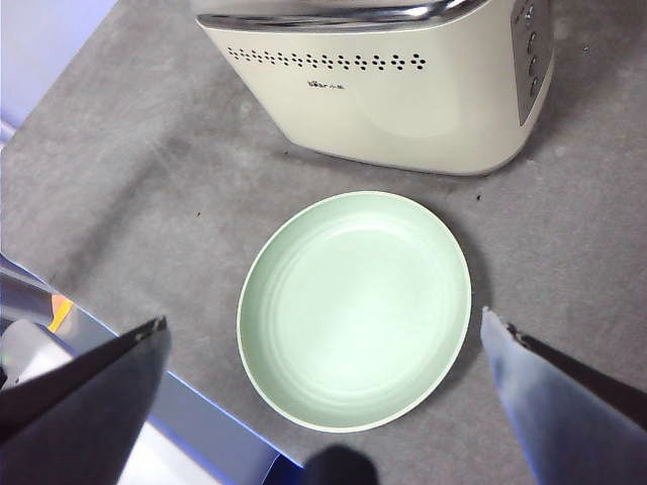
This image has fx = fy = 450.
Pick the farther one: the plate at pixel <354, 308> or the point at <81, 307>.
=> The point at <81, 307>.
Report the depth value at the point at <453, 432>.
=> Approx. 32.0 centimeters.
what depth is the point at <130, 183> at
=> Approx. 59.0 centimeters.
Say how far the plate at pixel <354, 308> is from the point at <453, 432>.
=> Approx. 12.1 centimeters.
